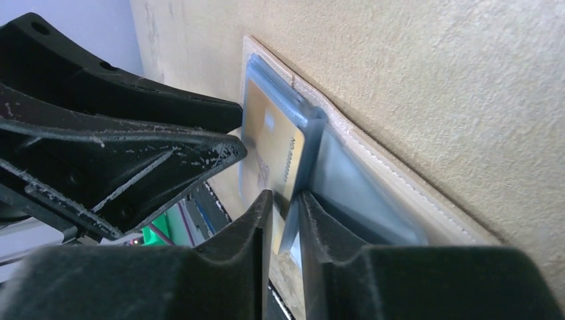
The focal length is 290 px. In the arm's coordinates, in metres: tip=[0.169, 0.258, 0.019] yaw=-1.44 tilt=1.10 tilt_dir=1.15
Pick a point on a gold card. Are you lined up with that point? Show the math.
Gold card: pixel (271, 136)
Spot straight below the gripper: (303, 188)
Error right in the image ≈ -0.005 m
Error up in the image ≈ 0.030 m
Image right, in the arm's axes = (cos(yaw), sin(yaw)) = (cos(-1.44), sin(-1.44)) = (0.130, -0.991)
Image up, in the arm's axes = (-sin(yaw), cos(yaw)) = (0.991, 0.130)
Move = error right × image right + error up × image up = -0.005 × (0.130, -0.991) + 0.030 × (0.991, 0.130) = (0.029, 0.009) m
New position = tip + move = (0.169, 0.258) + (0.029, 0.009) = (0.198, 0.267) m
Distance to move = √(0.029² + 0.009²) = 0.030 m
Lined up (within 0.02 m)? 0.030 ≥ 0.02, so no
